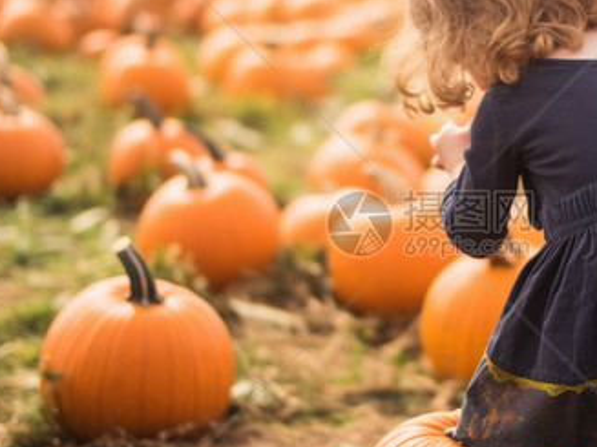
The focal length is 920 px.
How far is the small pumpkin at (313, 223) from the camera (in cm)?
450.8
